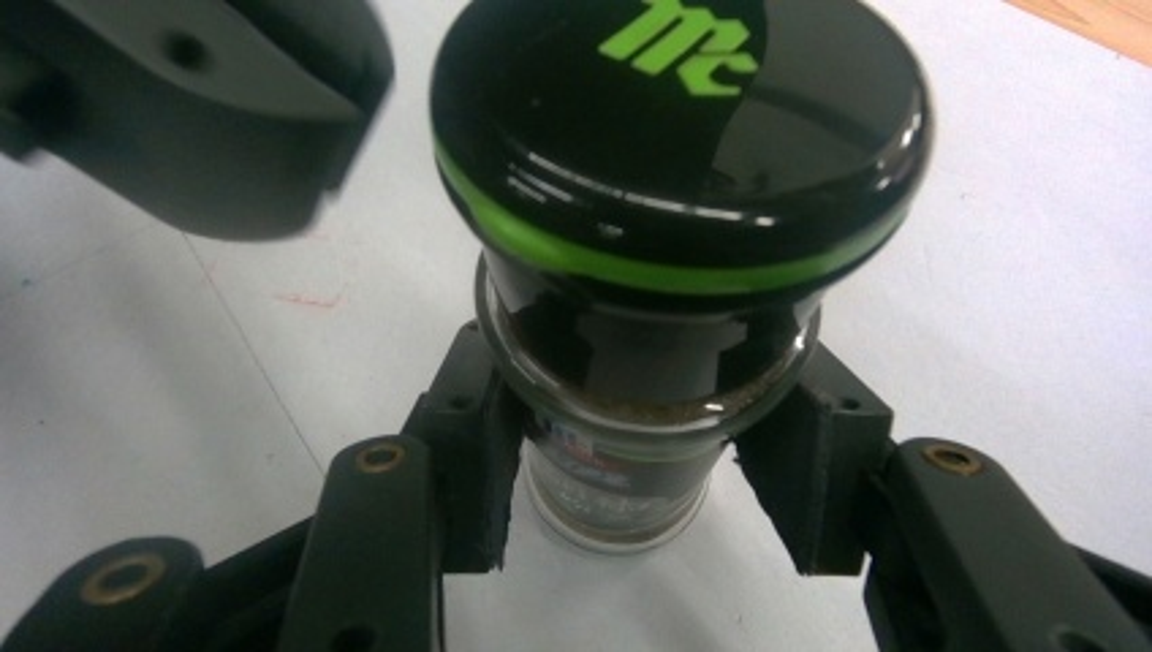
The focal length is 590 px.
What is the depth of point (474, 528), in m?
0.069
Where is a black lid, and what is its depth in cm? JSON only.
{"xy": [683, 139], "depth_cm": 4.0}
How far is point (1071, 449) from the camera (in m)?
0.141
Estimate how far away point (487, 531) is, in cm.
7.1
